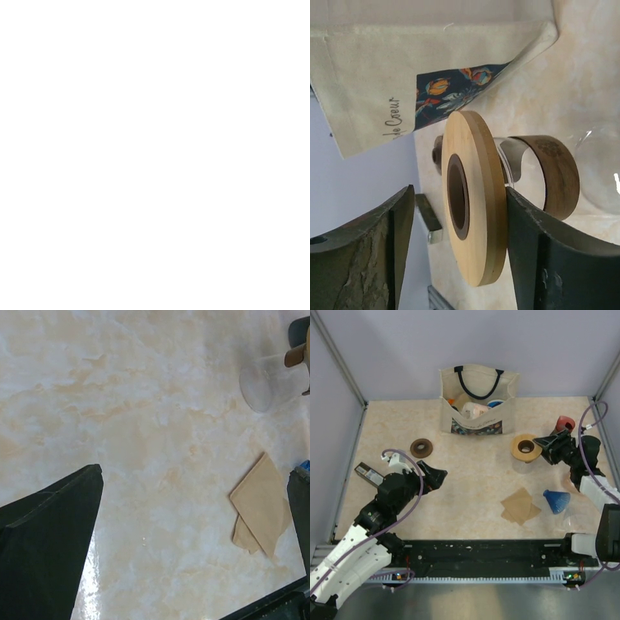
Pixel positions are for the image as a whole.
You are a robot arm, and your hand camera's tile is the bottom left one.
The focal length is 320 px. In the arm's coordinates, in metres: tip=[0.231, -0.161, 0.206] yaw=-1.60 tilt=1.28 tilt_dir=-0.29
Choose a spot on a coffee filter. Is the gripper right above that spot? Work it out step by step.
Coffee filter: pixel (265, 504)
Where the gripper would land: (54, 504)
Gap right in the image ≈ 0.301 m
Gap up in the image ≈ 0.020 m
Image right, in the arm's axes = (cos(yaw), sin(yaw)) = (cos(-1.60), sin(-1.60)) = (-0.029, -1.000)
Image up, in the arm's axes = (-sin(yaw), cos(yaw)) = (1.000, -0.029)
Move = gap right × image right + gap up × image up = 0.301 × (-0.029, -1.000) + 0.020 × (1.000, -0.029) = (0.011, -0.302) m
Goal = tip + move = (0.231, -0.161) + (0.011, -0.302) = (0.242, -0.463) m
Distance to move = √(0.011² + (-0.302)²) = 0.302 m
Lined up (within 0.02 m)? 0.302 ≥ 0.02, so no
